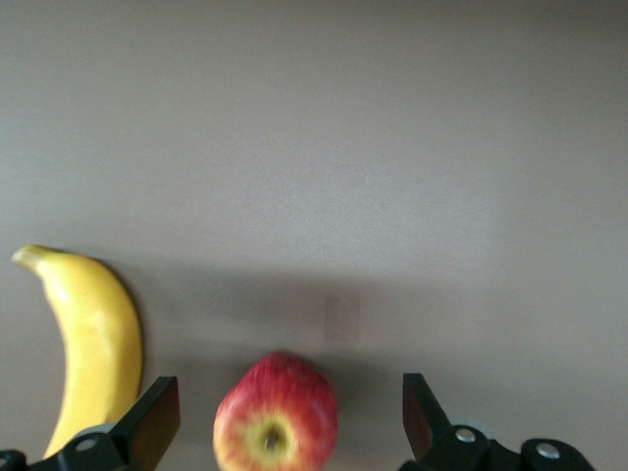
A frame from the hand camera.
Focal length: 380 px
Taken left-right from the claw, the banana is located 133 mm left.
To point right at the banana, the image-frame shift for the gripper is up.
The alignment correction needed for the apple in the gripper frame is 13 mm left and 46 mm down.
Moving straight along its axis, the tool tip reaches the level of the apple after 45 mm.
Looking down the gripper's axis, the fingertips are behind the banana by 75 mm.
